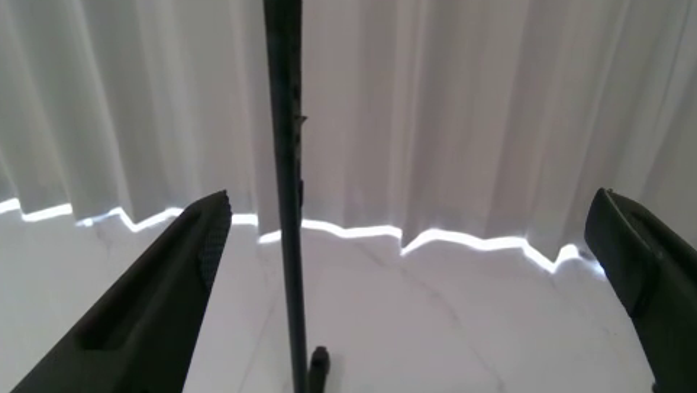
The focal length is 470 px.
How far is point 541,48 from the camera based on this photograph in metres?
1.094

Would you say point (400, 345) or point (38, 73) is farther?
point (38, 73)

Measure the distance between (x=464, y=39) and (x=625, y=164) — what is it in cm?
52.9

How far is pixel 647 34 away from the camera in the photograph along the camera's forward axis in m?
1.045

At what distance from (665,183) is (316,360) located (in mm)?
1011

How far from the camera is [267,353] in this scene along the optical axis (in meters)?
1.027

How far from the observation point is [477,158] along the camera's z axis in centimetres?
125.1

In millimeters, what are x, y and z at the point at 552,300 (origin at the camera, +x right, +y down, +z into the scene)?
(530, 269, 1176)

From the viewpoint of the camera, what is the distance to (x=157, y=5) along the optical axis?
1153 millimetres

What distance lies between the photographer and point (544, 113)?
3.838 feet

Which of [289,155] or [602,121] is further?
[602,121]

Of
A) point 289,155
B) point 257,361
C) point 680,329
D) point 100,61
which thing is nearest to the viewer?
point 680,329

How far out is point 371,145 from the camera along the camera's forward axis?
126.8 cm

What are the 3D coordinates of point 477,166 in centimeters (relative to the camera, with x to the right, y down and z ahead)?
(35.2, -8.1, 126.1)

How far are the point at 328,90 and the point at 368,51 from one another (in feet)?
0.472

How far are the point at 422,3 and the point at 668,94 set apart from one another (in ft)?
2.057

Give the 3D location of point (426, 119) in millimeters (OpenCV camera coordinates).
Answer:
(204, -195, 1209)

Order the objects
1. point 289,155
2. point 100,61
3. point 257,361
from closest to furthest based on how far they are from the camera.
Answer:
point 289,155
point 257,361
point 100,61

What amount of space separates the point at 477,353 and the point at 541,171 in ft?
1.710

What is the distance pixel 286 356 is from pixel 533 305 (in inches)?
24.65

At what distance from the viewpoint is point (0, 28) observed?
3.948 ft

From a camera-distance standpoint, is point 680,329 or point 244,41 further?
point 244,41

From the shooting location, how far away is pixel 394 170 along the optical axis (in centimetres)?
128.1
